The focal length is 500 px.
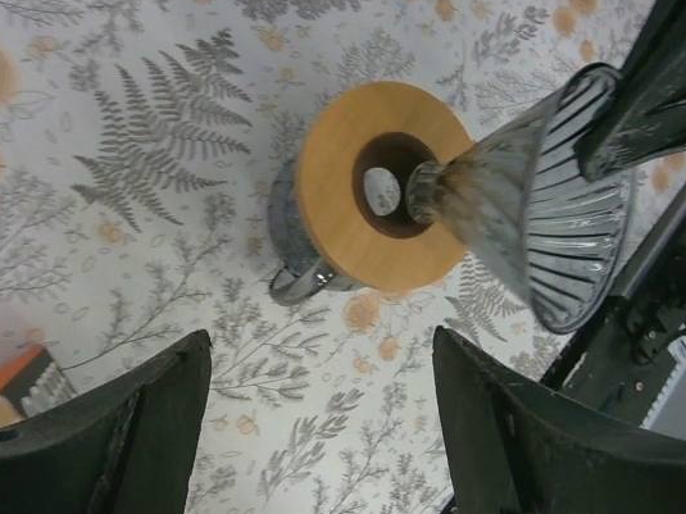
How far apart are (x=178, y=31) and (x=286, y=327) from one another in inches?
8.71

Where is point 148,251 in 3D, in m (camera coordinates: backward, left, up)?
(-0.332, 0.130, 0.003)

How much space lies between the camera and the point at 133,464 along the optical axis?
0.09 metres

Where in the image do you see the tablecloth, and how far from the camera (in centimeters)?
(319, 348), 38.1 centimeters

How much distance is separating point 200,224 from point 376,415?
0.20 meters

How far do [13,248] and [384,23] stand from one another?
0.32m

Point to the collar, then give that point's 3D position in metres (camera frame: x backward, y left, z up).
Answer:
[339,186], at (-0.274, 0.002, 0.038)

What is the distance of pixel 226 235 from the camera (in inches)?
13.97

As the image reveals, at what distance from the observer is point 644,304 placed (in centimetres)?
52.7

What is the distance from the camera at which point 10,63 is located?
0.30m

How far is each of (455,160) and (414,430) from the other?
0.25m

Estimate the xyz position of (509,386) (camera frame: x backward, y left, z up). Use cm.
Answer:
(-10.0, -3.3, -2.6)

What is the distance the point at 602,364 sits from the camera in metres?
0.51

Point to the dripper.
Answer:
(536, 205)

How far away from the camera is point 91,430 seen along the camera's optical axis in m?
0.07

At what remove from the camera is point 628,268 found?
533 millimetres

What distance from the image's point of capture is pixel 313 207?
0.27m

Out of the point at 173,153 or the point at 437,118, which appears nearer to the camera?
the point at 437,118

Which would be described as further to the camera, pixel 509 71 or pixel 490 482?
pixel 509 71

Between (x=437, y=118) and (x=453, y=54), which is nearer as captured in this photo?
(x=437, y=118)
